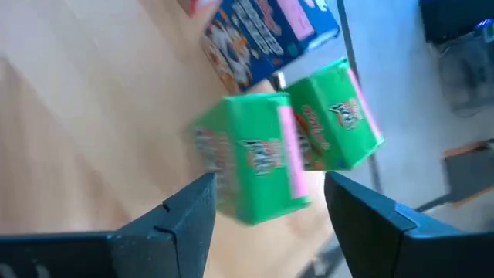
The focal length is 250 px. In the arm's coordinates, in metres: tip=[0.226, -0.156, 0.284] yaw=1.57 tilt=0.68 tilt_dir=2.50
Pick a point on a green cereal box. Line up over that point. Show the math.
Green cereal box: pixel (245, 130)
Spot straight below the gripper: (251, 181)
Offset right in the image: about -0.003 m
Offset up in the image: about 0.028 m
Image right, in the arm's axes = (cos(yaw), sin(yaw)) = (cos(1.57), sin(1.57)) = (0.001, 1.000)
Image up, in the arm's axes = (-sin(yaw), cos(yaw)) = (-1.000, 0.001)
Move = offset right * image right + offset up * image up = -0.003 * (0.001, 1.000) + 0.028 * (-1.000, 0.001) = (-0.028, -0.003) m
New position = tip + move = (0.226, -0.156) + (-0.028, -0.003) = (0.198, -0.159) m
Length of the move = sqrt((-0.028)^2 + (-0.003)^2) = 0.028 m
Lined up before the move (within 0.02 m)? 0.028 >= 0.02, so no
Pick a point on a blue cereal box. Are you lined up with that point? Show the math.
Blue cereal box: pixel (261, 32)
Spot straight below the gripper: (251, 181)
Offset right in the image: about 0.021 m
Offset up in the image: about 0.107 m
Image right, in the arm's axes = (cos(yaw), sin(yaw)) = (cos(1.57), sin(1.57)) = (0.001, 1.000)
Image up, in the arm's axes = (-sin(yaw), cos(yaw)) = (-1.000, 0.001)
Move = offset right * image right + offset up * image up = 0.021 * (0.001, 1.000) + 0.107 * (-1.000, 0.001) = (-0.107, 0.021) m
New position = tip + move = (0.226, -0.156) + (-0.107, 0.021) = (0.119, -0.135) m
Length of the move = sqrt((-0.107)^2 + 0.021^2) = 0.109 m
Lined up (within 0.02 m)? 0.109 >= 0.02, so no
